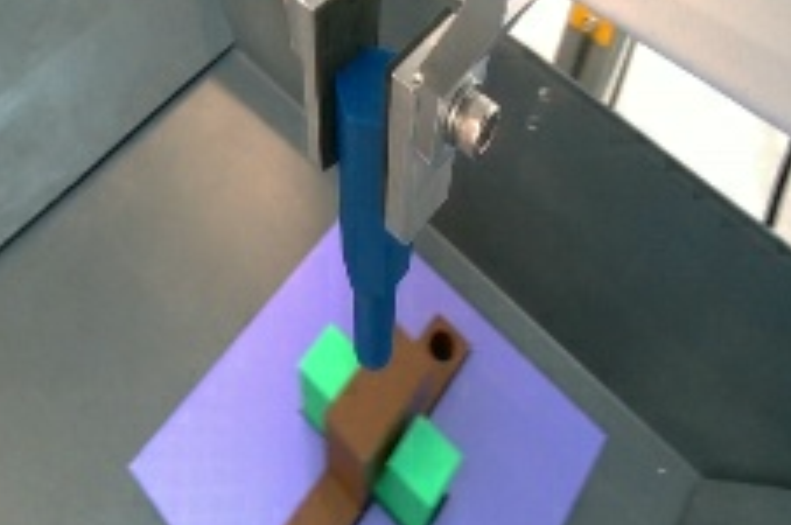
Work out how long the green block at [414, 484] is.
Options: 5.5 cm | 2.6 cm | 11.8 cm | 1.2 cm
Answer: 5.5 cm
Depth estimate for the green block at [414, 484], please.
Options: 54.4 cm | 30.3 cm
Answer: 30.3 cm
